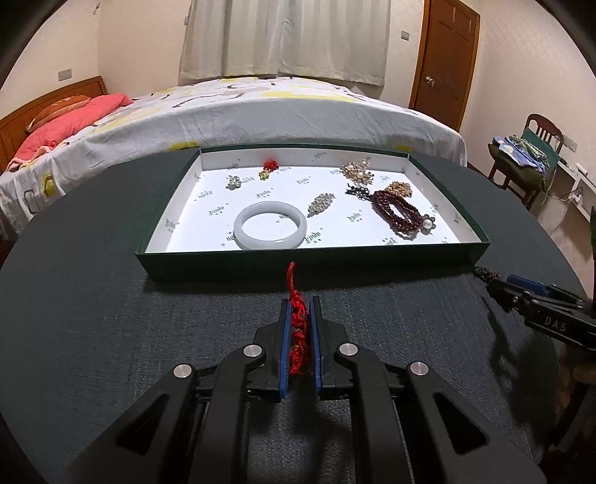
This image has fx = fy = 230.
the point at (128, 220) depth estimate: 0.22 meters.
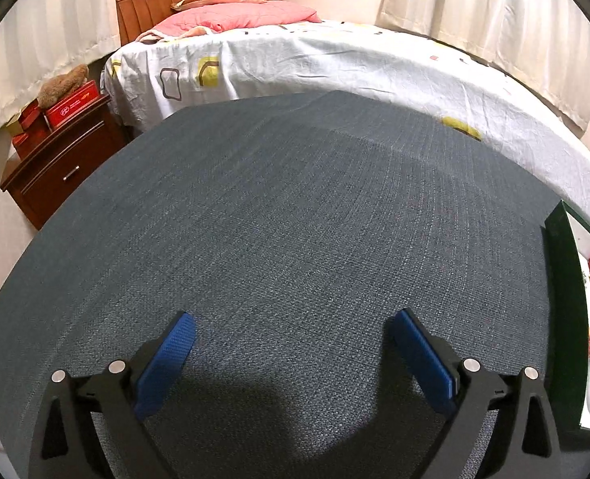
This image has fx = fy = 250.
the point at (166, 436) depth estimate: 0.07 meters.
